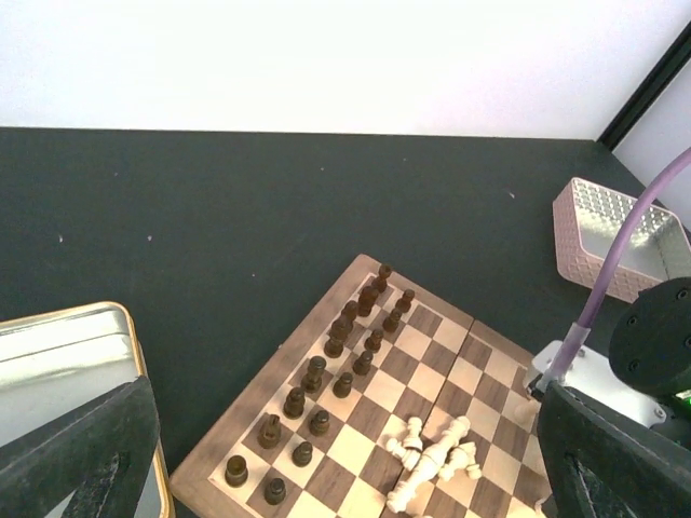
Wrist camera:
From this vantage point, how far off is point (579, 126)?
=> 84.1 cm.
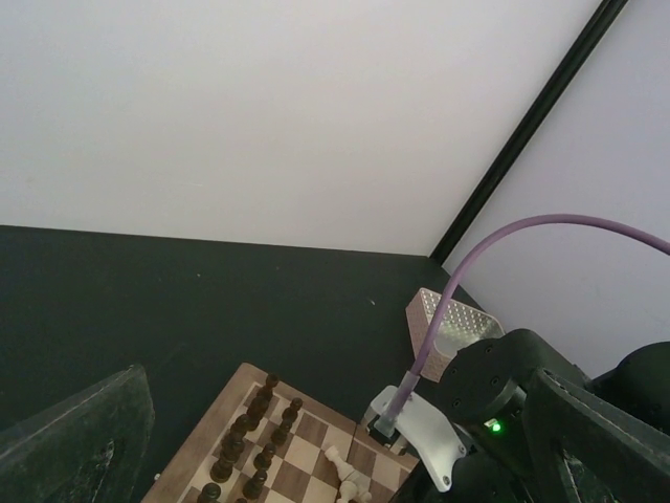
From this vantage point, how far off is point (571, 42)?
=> 79.9 cm.
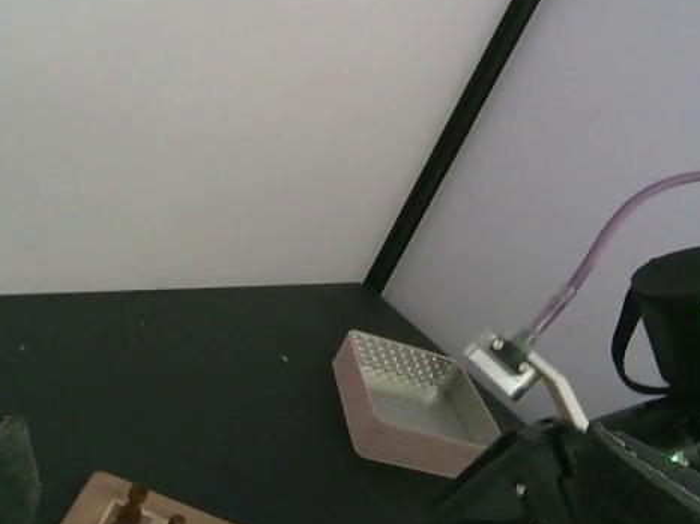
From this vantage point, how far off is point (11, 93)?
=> 51.9 cm.
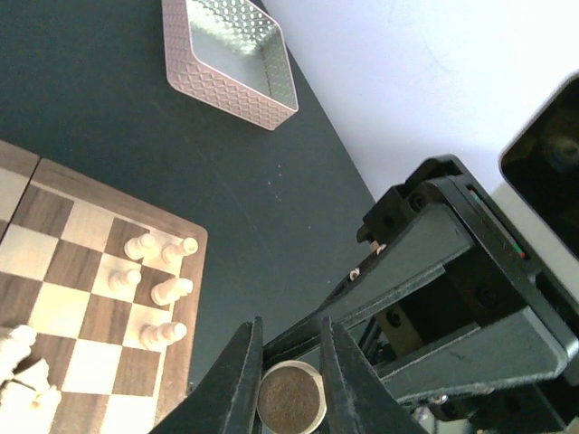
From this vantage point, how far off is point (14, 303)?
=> 20.9 cm.
